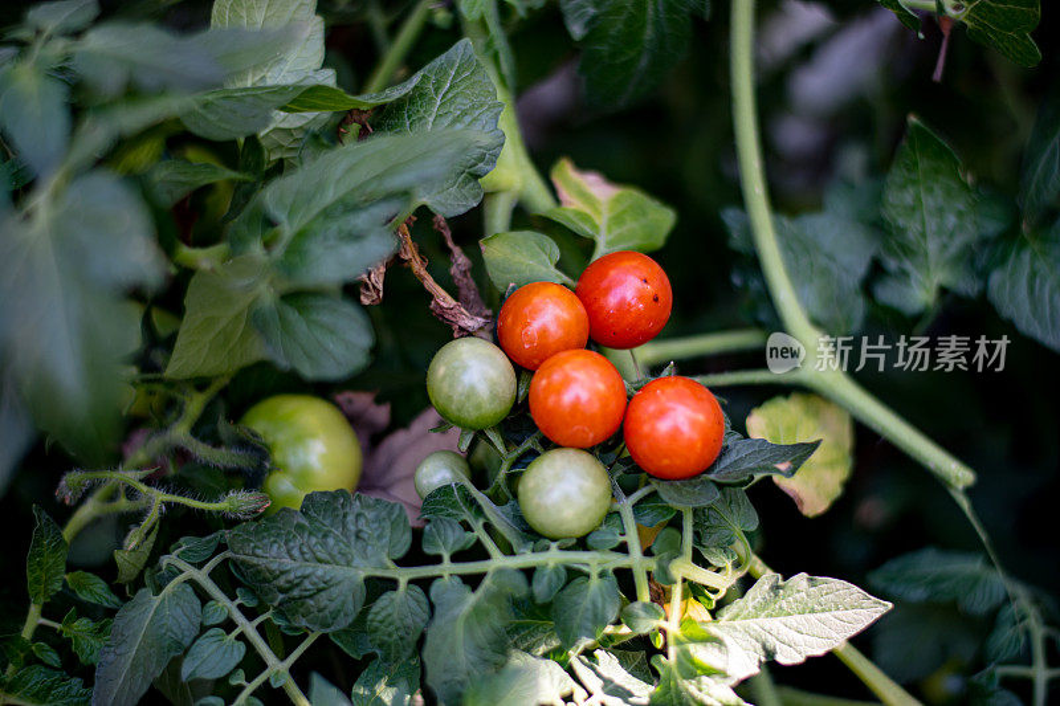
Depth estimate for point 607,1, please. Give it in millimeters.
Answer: 341 millimeters
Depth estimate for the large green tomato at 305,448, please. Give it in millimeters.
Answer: 310 millimeters
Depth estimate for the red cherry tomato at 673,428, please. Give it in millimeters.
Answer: 251 millimeters
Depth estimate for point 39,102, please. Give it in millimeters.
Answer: 234 millimeters
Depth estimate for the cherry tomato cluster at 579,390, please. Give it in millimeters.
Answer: 251 millimeters
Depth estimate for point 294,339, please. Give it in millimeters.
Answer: 241 millimeters
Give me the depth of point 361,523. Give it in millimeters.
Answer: 262 millimeters
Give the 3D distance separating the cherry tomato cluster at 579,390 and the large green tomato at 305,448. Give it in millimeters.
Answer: 103 millimeters
